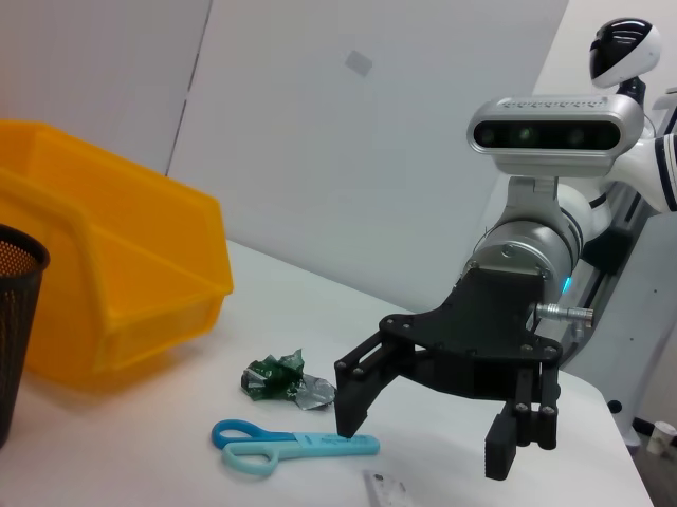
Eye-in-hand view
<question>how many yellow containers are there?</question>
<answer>there is one yellow container.</answer>
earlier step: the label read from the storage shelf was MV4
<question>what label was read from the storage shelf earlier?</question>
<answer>the label read from the storage shelf was MV4.</answer>
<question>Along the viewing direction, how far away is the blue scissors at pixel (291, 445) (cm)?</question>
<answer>42 centimeters</answer>
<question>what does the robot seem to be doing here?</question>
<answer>it looks like it's clearing up the items on the table.</answer>
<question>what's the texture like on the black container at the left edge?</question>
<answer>a fine mesh with small holes</answer>
